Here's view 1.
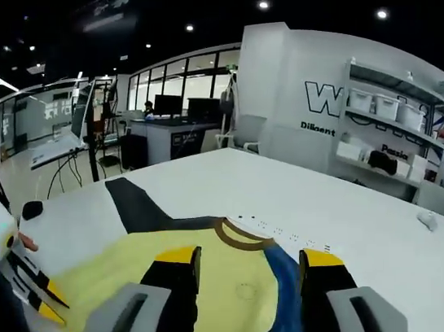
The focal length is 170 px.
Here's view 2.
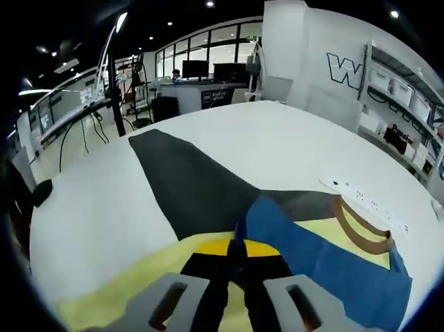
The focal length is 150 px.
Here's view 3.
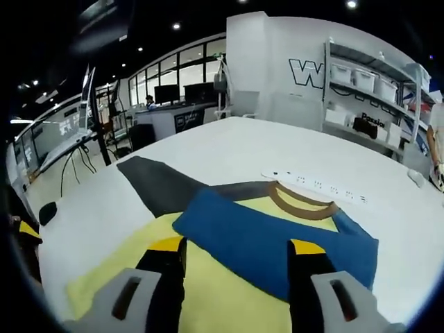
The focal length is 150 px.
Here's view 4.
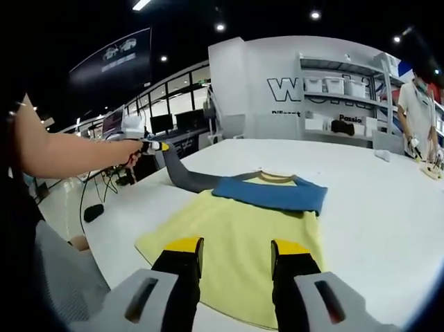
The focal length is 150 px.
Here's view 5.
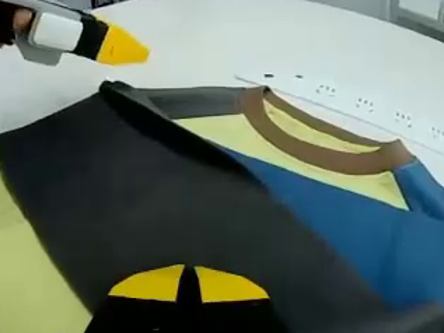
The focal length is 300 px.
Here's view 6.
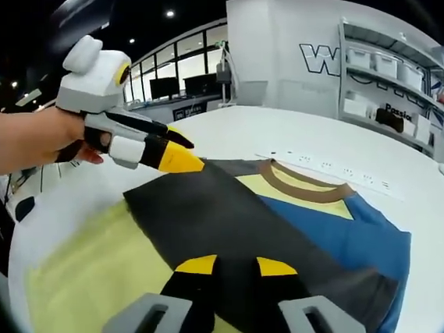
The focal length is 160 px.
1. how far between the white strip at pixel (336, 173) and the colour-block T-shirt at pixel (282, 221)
0.16 metres
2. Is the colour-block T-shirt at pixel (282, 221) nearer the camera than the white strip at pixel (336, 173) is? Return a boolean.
True
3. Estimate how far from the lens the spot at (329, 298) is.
0.07 metres
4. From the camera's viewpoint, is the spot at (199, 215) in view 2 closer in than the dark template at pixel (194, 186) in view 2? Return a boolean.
True
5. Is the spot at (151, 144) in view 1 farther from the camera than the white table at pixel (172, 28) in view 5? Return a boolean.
True
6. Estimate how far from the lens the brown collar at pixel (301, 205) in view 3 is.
0.23 metres
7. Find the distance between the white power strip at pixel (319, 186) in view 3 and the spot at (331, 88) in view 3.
2.29 metres
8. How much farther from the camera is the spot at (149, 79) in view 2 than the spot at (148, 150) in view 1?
2.05 metres
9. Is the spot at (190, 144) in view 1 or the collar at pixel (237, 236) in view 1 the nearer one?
The collar at pixel (237, 236) in view 1
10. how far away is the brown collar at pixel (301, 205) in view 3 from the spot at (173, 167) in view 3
0.31 metres
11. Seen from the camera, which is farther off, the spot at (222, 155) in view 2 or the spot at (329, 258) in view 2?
The spot at (222, 155) in view 2
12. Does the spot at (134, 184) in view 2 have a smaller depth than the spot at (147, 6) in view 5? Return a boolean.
True
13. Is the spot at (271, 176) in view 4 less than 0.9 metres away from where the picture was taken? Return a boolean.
True
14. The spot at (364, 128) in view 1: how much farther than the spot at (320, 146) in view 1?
0.62 metres
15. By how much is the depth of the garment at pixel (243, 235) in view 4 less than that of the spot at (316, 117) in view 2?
0.35 metres
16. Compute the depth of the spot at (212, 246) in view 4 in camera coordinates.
0.24 metres
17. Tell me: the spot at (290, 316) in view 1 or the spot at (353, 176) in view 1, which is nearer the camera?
The spot at (290, 316) in view 1
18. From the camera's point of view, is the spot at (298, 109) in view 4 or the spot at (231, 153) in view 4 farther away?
The spot at (298, 109) in view 4
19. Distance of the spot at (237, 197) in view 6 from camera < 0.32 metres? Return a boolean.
True
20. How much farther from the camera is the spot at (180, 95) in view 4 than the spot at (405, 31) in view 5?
3.06 metres
